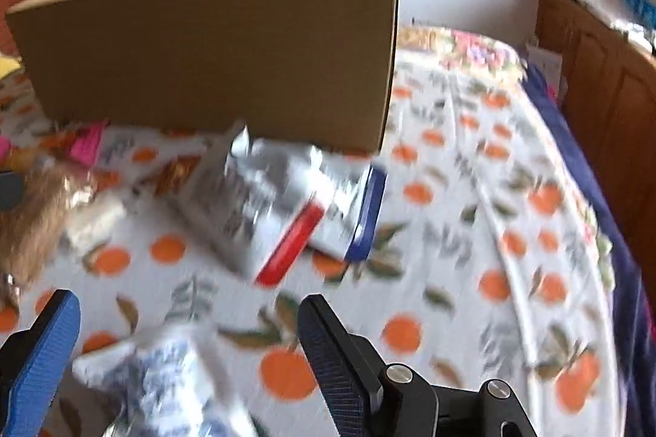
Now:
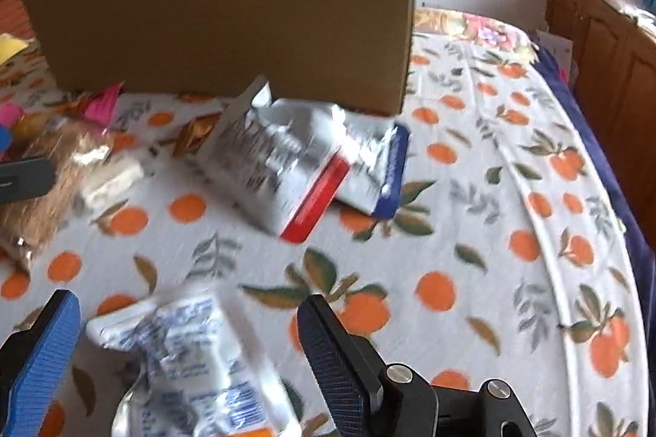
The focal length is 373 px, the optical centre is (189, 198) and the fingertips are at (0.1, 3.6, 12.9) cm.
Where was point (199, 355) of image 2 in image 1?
[174, 393]
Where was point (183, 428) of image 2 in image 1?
out of view
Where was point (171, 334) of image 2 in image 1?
[149, 374]
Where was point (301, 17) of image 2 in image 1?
[282, 59]
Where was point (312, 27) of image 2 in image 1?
[293, 68]
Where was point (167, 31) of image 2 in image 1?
[151, 69]
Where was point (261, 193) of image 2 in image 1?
[237, 239]
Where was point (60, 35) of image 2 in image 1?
[48, 67]
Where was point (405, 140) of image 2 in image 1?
[381, 182]
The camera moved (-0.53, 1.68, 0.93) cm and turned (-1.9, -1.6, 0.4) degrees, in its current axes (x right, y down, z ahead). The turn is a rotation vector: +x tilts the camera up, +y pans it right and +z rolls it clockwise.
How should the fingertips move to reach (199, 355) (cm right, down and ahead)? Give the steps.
Same point in image 1: (174, 393)
Lens distortion: too large to triangulate
Estimated depth ~ 13.0 cm
Right of the camera ~ 0.4 cm
Down from the camera ~ 5.8 cm
Offset = (right, down, depth) - fingertips = (0.4, 5.8, 13.0) - (0.1, 3.6, 12.9) = (0.3, 2.2, 0.1) cm
Between the fingers? no
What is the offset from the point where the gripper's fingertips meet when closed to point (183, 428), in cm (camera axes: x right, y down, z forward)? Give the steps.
Same point in image 1: out of view, so can't triangulate
Estimated depth ~ 11.1 cm
Right of the camera ~ -0.2 cm
Down from the camera ~ 7.9 cm
Offset = (right, down, depth) - fingertips = (-0.2, 7.9, 11.1) - (0.1, 3.6, 12.9) = (-0.3, 4.3, -1.8) cm
Between the fingers? no
